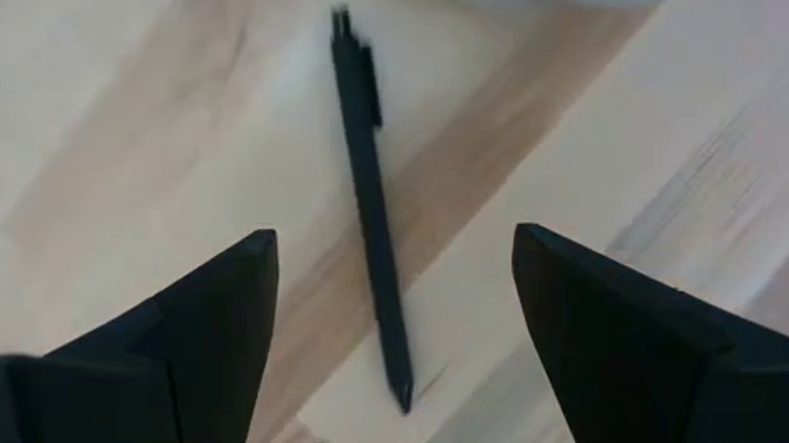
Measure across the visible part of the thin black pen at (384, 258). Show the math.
Real span ≈ 14.9 cm
Opposite edges: (344, 5), (408, 411)
Span in pixels = √((408 - 344)² + (411 - 5)²) = 411 px
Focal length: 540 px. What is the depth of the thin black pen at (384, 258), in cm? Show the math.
Depth = focal length × real span / span in pixels = 540 × 14.9 / 411 = 19.6 cm
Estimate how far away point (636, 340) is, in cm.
6.9
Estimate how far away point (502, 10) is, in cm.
18.7
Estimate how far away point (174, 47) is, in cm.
19.3
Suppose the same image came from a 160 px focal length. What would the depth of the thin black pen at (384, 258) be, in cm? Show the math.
Depth = focal length × real span / span in pixels = 160 × 14.9 / 411 = 5.8 cm
